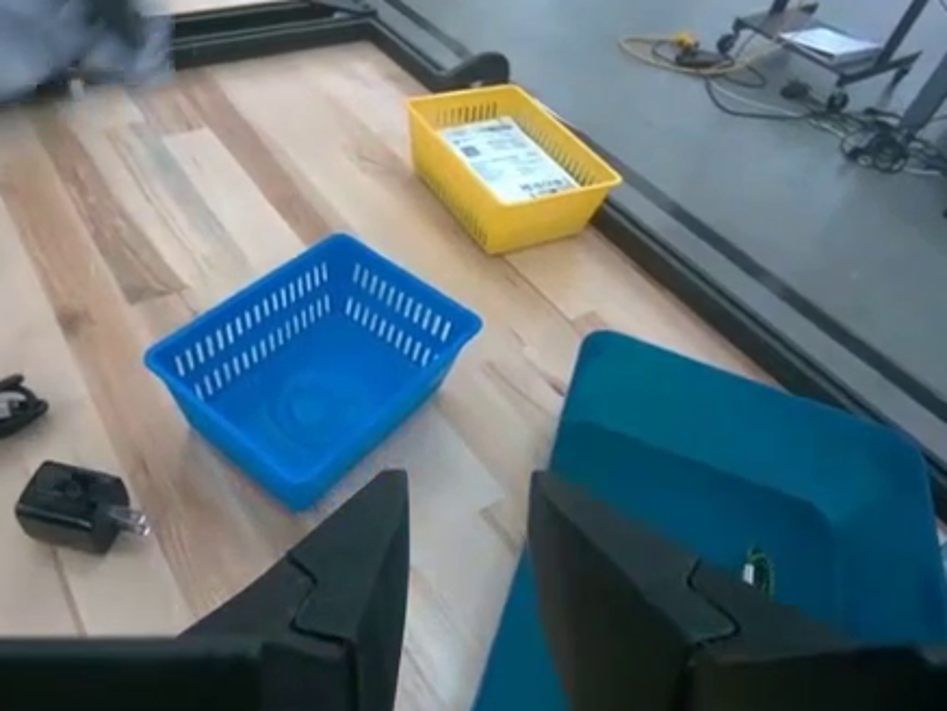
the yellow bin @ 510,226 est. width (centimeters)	16.6
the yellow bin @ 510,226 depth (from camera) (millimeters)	510
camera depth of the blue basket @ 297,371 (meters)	0.433
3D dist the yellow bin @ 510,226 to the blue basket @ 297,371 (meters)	0.193
